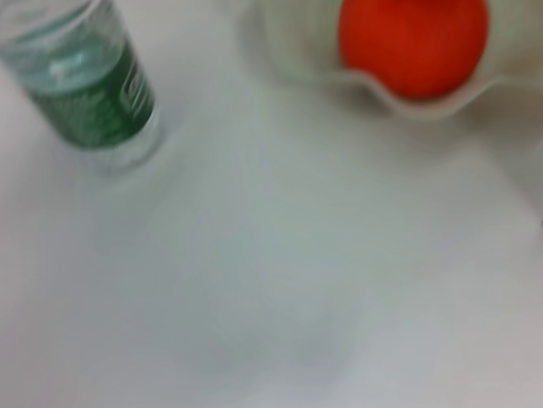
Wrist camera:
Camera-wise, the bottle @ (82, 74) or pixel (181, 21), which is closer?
That's the bottle @ (82, 74).
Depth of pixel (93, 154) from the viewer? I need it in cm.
33.8 cm or so.
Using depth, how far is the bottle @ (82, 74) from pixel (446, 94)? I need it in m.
approx 0.197 m
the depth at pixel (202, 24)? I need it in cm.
Somewhere near 40.2 cm.
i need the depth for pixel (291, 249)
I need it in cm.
Estimated at 33.2 cm.
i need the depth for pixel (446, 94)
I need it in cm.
Pixel (446, 94) sits about 34.9 cm away.
